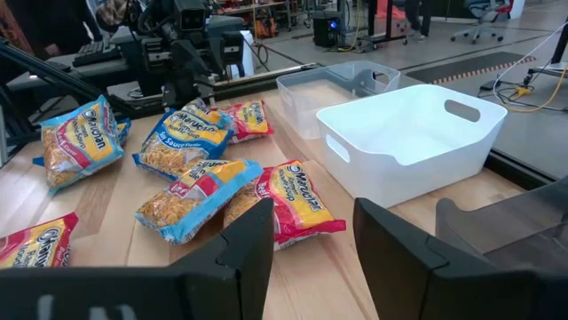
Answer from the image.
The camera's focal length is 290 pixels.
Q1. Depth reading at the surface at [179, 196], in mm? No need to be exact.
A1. 297 millimetres

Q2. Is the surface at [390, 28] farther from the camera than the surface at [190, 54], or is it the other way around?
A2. the surface at [390, 28]

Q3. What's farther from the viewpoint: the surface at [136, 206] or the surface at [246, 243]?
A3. the surface at [136, 206]

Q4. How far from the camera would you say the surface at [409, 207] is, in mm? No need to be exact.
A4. 322 millimetres

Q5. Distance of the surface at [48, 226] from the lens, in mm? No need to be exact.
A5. 311 millimetres

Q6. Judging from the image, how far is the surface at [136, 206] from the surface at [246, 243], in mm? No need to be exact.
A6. 358 millimetres

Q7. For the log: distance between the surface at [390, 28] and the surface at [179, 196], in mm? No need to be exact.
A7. 4875 millimetres

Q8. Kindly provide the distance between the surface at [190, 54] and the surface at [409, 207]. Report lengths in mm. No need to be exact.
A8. 415 millimetres

